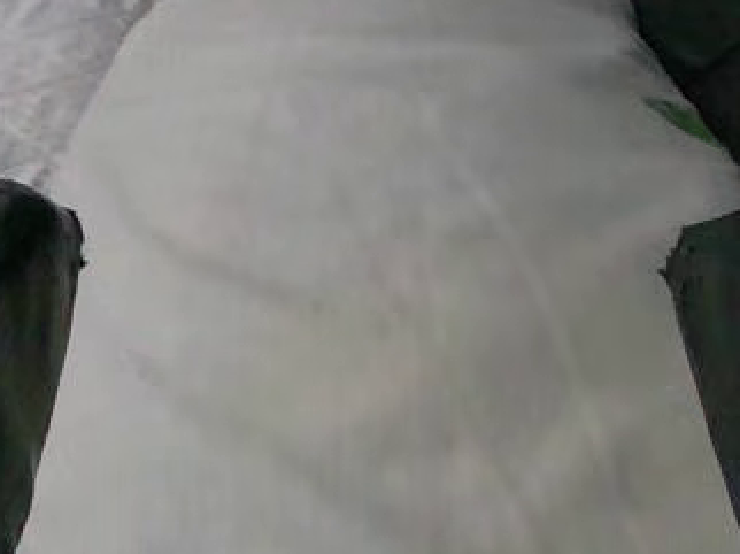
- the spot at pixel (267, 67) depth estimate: 37.3 centimetres.
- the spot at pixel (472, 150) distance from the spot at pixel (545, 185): 3.1 centimetres.
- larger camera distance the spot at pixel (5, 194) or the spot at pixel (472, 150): The spot at pixel (472, 150).
